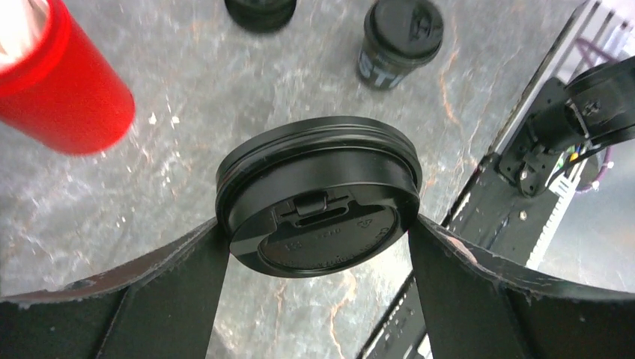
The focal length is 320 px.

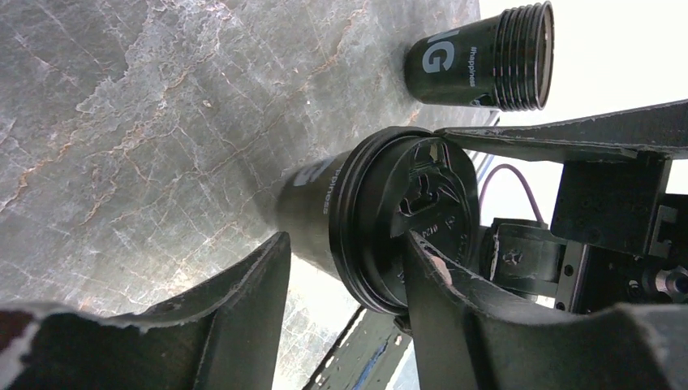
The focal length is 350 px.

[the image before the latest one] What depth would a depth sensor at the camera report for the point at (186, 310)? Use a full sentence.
From where the picture was taken, the point at (186, 310) is about 0.098 meters away.
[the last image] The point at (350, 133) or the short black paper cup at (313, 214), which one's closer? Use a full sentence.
Of the short black paper cup at (313, 214) and the point at (350, 133), nearest the camera position is the short black paper cup at (313, 214).
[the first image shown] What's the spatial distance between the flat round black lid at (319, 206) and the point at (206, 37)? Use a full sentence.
The real-world distance between the flat round black lid at (319, 206) and the point at (206, 37) is approximately 0.388 meters.
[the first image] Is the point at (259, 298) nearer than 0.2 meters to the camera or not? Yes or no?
No
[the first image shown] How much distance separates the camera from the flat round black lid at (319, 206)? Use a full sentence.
By my estimate, the flat round black lid at (319, 206) is 0.108 meters from the camera.
